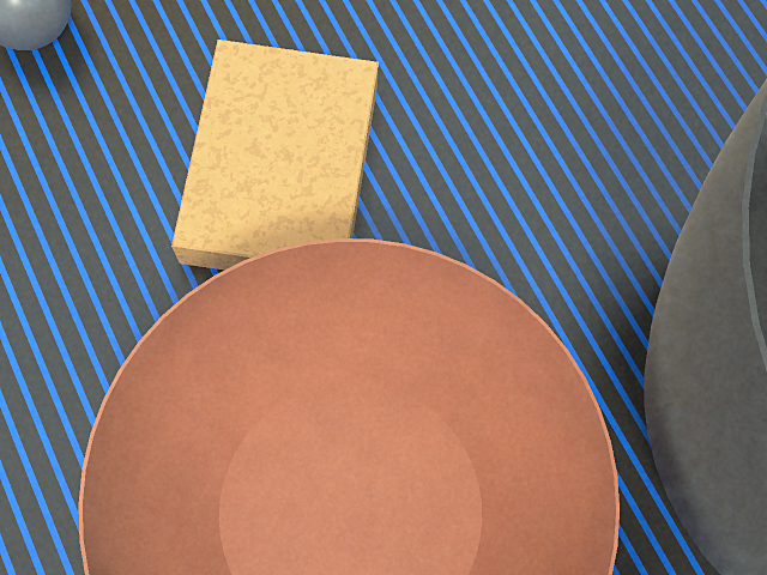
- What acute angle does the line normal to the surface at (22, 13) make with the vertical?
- 52°
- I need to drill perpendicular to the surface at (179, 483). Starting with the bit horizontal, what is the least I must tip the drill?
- 41°
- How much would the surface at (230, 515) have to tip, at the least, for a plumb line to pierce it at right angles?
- 0°
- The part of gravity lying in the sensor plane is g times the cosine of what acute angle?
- 72°
